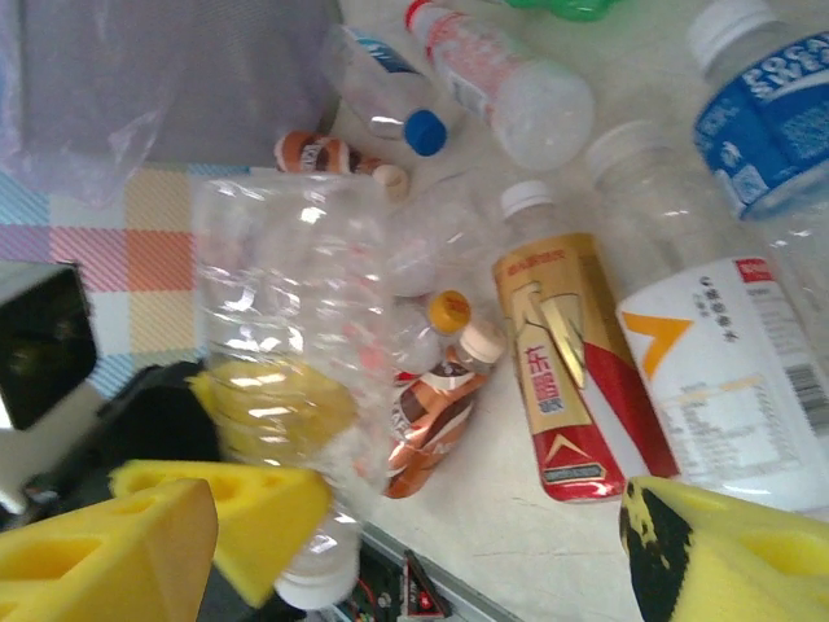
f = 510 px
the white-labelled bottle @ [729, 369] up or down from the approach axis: down
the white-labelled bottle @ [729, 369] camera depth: 7.9 inches
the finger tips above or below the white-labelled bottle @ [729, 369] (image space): below
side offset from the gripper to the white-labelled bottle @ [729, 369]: right 5.0 inches
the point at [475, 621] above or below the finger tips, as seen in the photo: below
